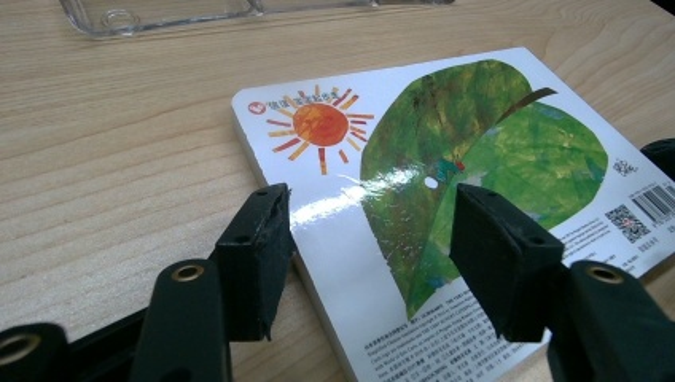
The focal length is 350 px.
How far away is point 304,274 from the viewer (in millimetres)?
95

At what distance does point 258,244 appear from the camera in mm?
69

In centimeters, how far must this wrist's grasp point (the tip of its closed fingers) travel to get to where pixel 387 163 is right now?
2.4

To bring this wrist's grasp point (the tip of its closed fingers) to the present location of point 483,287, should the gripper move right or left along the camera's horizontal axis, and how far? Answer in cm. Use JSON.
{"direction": "right", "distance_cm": 2.4}

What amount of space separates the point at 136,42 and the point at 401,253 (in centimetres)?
15.0

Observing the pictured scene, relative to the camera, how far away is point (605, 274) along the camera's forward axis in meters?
0.062

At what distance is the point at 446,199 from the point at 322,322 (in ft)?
0.189

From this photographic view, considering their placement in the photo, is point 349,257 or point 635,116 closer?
point 349,257

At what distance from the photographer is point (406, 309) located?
0.298 feet

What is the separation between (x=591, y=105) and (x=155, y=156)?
249mm

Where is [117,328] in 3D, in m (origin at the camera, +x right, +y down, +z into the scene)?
(-0.039, 0.024, 0.061)

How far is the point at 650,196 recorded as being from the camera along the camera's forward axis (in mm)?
154

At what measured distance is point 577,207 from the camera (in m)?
0.136

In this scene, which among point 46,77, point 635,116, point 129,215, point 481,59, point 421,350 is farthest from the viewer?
point 635,116

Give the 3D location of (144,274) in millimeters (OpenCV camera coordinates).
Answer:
(-58, 25, 102)

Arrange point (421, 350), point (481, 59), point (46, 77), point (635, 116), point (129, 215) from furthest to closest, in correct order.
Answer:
point (635, 116) > point (481, 59) > point (46, 77) > point (129, 215) > point (421, 350)

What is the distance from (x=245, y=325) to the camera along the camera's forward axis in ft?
0.231

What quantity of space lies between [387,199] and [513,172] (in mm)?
62

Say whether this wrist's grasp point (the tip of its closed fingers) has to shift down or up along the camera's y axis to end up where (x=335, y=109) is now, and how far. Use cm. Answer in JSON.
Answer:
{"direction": "up", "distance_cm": 4.2}

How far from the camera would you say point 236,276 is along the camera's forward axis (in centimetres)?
6.8

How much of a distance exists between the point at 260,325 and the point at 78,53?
0.480 feet

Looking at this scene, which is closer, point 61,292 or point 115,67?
point 61,292

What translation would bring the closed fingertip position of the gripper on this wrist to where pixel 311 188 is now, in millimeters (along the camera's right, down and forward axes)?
(-18, -8, -5)

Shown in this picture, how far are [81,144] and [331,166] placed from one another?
0.089 m

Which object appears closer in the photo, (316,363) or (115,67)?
(316,363)

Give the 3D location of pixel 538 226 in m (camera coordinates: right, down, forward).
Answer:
(0.042, 0.007, 0.072)

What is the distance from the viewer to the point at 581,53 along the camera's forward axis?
0.845 feet
